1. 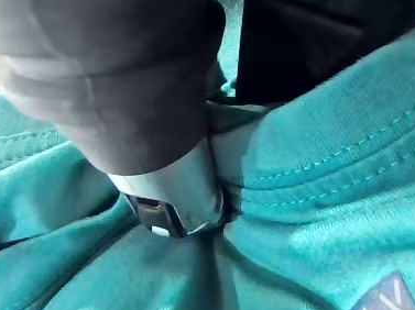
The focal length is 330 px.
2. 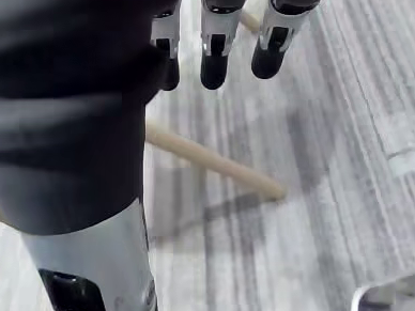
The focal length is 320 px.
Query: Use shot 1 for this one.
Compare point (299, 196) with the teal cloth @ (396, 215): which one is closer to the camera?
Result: The teal cloth @ (396, 215)
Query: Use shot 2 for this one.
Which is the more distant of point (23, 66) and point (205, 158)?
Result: Point (205, 158)
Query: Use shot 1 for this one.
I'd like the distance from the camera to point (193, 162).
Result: 10 centimeters
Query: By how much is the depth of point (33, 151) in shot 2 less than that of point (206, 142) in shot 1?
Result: 5 centimeters
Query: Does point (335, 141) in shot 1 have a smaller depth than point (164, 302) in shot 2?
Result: Yes
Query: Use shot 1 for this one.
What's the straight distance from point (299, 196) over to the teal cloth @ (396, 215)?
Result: 3 centimeters
